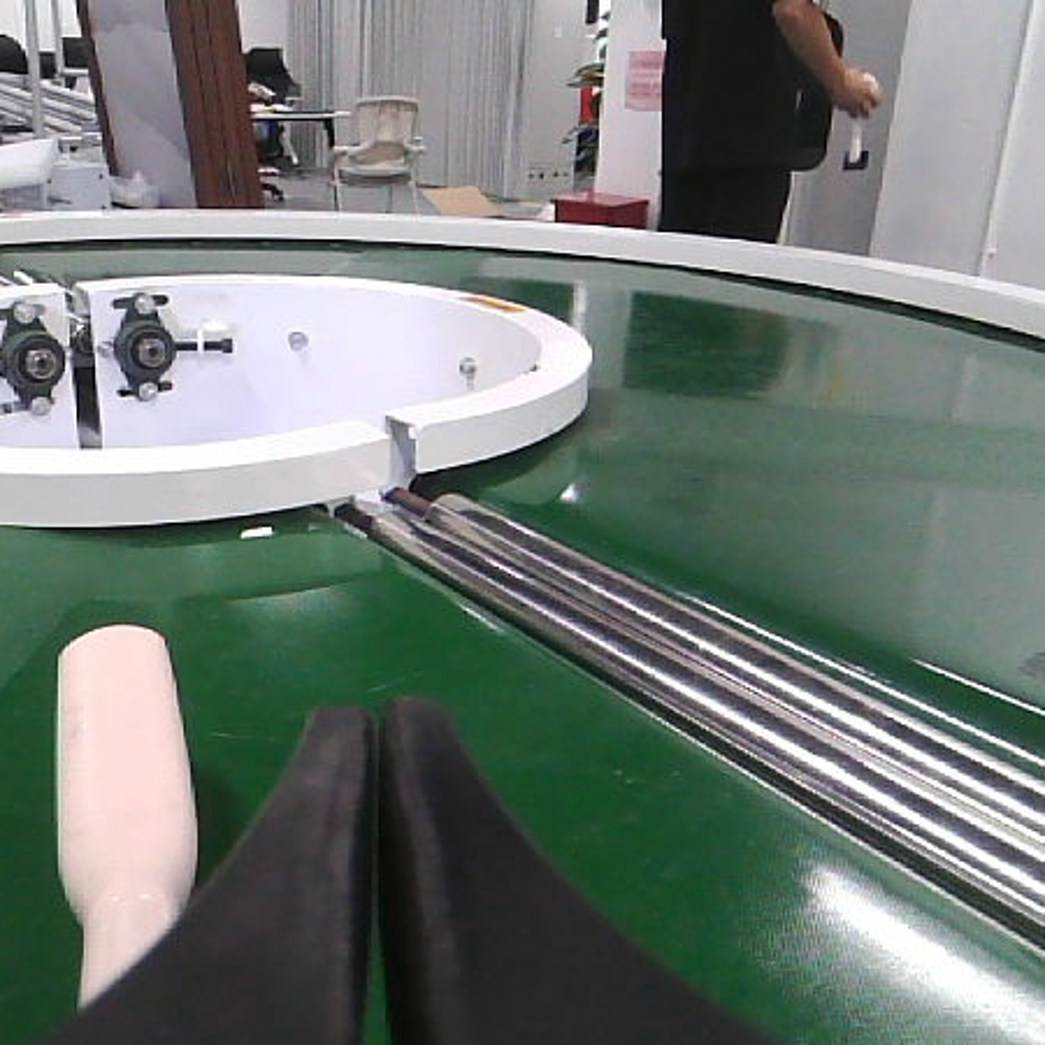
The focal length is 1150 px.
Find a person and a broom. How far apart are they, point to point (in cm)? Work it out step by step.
Person: at (753, 98), depth ~ 287.9 cm
Broom: at (128, 786), depth ~ 32.2 cm
Difference across the image ~ 148.6 cm
Depth difference = 287.9 - 32.2 = 255.7 cm
Straight-line distance = sqrt(difference across the image**2 + depth difference**2) = sqrt(148.6**2 + 255.7**2) = 295.7 cm
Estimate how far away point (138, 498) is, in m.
0.63
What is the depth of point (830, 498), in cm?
71.6
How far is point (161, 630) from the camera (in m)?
0.54
